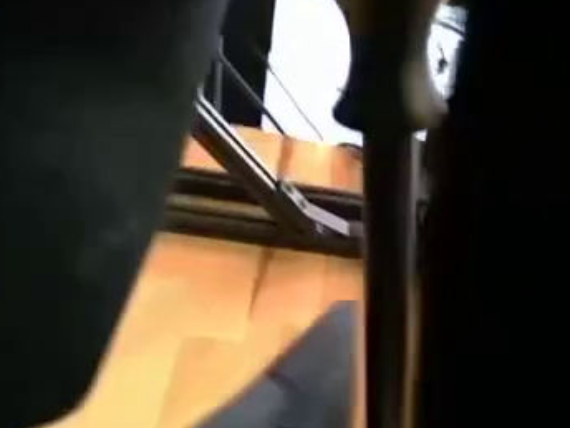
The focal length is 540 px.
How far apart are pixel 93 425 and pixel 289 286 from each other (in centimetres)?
17.4

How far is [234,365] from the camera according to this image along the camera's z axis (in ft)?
1.26

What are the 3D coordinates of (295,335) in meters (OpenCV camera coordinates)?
(0.010, 0.093, 0.411)

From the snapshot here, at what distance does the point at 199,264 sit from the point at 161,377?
108 millimetres

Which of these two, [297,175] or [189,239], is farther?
[297,175]

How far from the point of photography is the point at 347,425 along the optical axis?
0.253ft

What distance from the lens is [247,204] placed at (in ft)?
1.64

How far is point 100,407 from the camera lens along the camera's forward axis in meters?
0.35

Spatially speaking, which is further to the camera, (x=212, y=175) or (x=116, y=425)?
(x=212, y=175)

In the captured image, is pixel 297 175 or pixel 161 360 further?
pixel 297 175

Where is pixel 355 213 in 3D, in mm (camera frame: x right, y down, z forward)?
(68, -1, 500)

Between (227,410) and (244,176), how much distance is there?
0.37m

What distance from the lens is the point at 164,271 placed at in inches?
17.52

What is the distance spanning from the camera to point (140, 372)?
37.5cm

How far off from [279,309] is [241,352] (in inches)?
1.99

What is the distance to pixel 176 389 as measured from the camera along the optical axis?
1.207 feet

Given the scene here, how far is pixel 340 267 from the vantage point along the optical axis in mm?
469

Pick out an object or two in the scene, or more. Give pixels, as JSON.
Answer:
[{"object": "thin stem", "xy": [391, 261]}]
